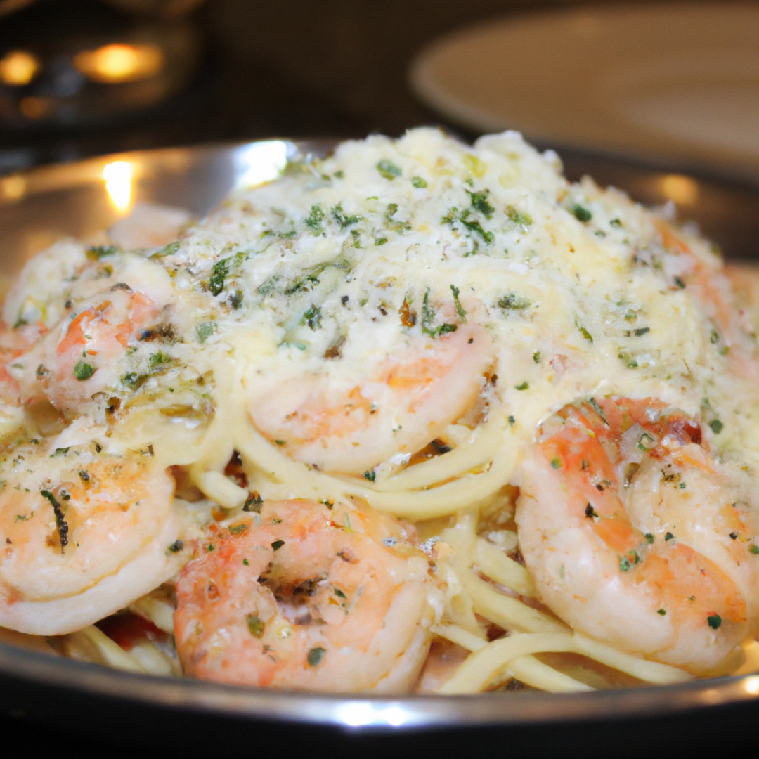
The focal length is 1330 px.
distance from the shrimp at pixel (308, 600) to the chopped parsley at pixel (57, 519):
0.048 metres
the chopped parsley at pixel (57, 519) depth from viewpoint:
0.243 metres
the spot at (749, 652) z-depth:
0.250 metres
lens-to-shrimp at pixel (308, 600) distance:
0.240 metres
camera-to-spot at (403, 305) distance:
0.262 metres
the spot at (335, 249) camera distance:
0.272 metres
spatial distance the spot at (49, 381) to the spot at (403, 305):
0.072 metres
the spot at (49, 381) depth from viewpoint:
0.264 metres
